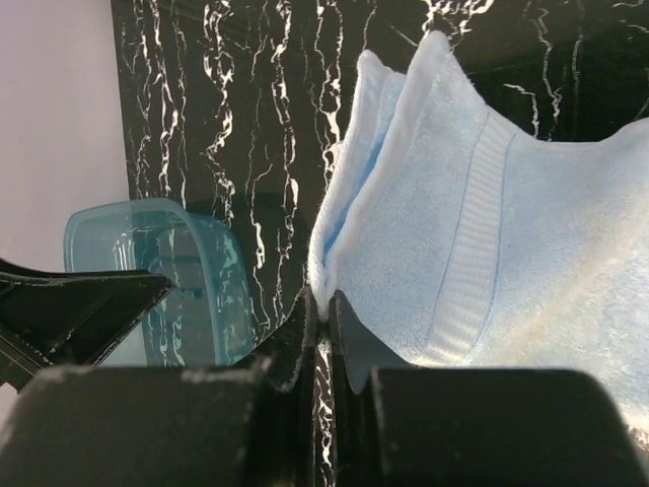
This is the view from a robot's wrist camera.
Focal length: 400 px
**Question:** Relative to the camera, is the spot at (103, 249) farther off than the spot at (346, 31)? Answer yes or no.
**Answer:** yes

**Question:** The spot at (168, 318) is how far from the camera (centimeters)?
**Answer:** 59.2

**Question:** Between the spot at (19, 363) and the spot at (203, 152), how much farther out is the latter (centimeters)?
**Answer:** 27.4

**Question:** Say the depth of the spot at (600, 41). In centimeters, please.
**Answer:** 24.1

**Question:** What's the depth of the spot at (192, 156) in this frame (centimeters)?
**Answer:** 50.4

